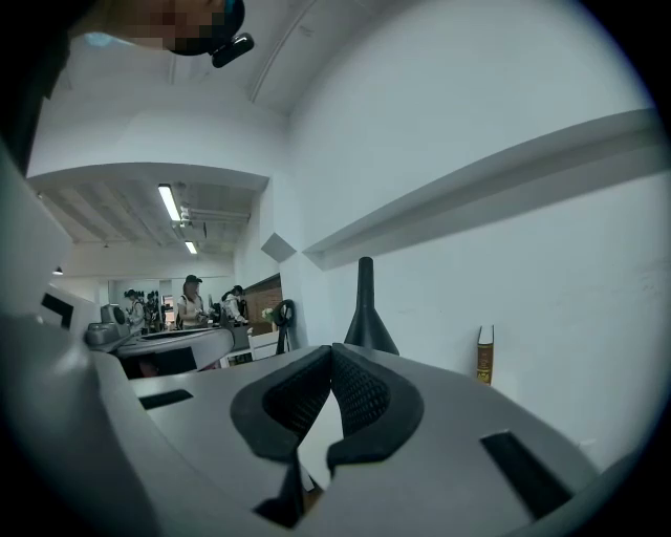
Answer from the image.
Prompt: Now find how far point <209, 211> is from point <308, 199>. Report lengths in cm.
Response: 261.6 centimeters

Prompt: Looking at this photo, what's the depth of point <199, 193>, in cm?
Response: 233.4 centimeters

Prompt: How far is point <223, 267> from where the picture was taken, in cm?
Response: 549.7 centimeters

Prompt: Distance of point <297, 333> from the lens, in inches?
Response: 42.6 inches

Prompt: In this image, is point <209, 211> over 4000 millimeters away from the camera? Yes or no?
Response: no

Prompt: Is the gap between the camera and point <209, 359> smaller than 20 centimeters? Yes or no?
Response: yes

